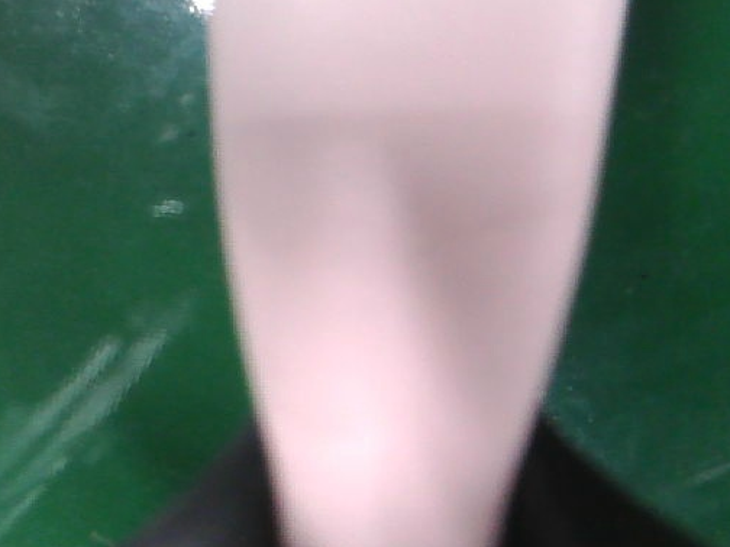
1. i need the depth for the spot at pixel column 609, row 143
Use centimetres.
Approximately 12.4 centimetres
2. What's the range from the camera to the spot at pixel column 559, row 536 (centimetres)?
Approximately 7.4 centimetres
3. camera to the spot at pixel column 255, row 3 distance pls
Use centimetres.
Approximately 7.2 centimetres
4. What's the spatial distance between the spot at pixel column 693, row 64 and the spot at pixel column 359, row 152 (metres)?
Approximately 0.075 metres
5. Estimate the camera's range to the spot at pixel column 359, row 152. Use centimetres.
Approximately 7.3 centimetres
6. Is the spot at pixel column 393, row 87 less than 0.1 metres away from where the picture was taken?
Yes
